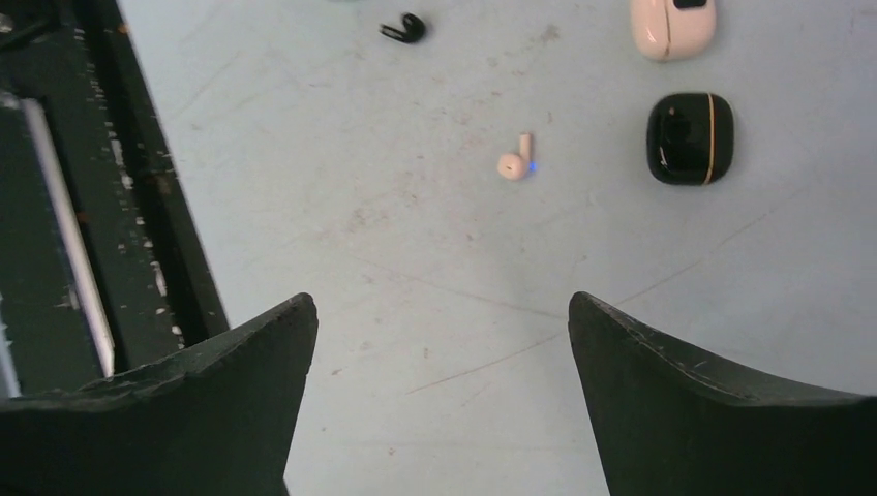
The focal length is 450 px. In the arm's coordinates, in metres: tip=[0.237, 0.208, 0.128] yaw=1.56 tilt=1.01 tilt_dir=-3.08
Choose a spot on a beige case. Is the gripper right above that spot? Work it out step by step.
Beige case: pixel (672, 23)
Spot straight below the gripper: (467, 301)
Error right in the image ≈ 0.120 m
Error up in the image ≈ 0.155 m
Image right, in the arm's axes = (cos(yaw), sin(yaw)) = (cos(1.56), sin(1.56)) = (0.011, 1.000)
Image up, in the arm's axes = (-sin(yaw), cos(yaw)) = (-1.000, 0.011)
Move = error right × image right + error up × image up = 0.120 × (0.011, 1.000) + 0.155 × (-1.000, 0.011) = (-0.154, 0.122) m
Goal = tip + move = (0.237, 0.208) + (-0.154, 0.122) = (0.083, 0.330) m
Distance to move = √((-0.154)² + 0.122²) = 0.196 m
Lined up (within 0.02 m)? 0.196 ≥ 0.02, so no
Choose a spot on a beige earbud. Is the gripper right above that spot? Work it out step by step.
Beige earbud: pixel (515, 162)
Spot straight below the gripper: (467, 301)
Error right in the image ≈ 0.030 m
Error up in the image ≈ 0.081 m
Image right, in the arm's axes = (cos(yaw), sin(yaw)) = (cos(1.56), sin(1.56)) = (0.011, 1.000)
Image up, in the arm's axes = (-sin(yaw), cos(yaw)) = (-1.000, 0.011)
Move = error right × image right + error up × image up = 0.030 × (0.011, 1.000) + 0.081 × (-1.000, 0.011) = (-0.081, 0.031) m
Goal = tip + move = (0.237, 0.208) + (-0.081, 0.031) = (0.156, 0.239) m
Distance to move = √((-0.081)² + 0.031²) = 0.087 m
Lined up (within 0.02 m)? 0.087 ≥ 0.02, so no
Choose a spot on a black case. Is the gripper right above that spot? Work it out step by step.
Black case: pixel (690, 137)
Spot straight below the gripper: (467, 301)
Error right in the image ≈ 0.126 m
Error up in the image ≈ 0.089 m
Image right, in the arm's axes = (cos(yaw), sin(yaw)) = (cos(1.56), sin(1.56)) = (0.011, 1.000)
Image up, in the arm's axes = (-sin(yaw), cos(yaw)) = (-1.000, 0.011)
Move = error right × image right + error up × image up = 0.126 × (0.011, 1.000) + 0.089 × (-1.000, 0.011) = (-0.088, 0.127) m
Goal = tip + move = (0.237, 0.208) + (-0.088, 0.127) = (0.149, 0.335) m
Distance to move = √((-0.088)² + 0.127²) = 0.155 m
Lined up (within 0.02 m)? 0.155 ≥ 0.02, so no
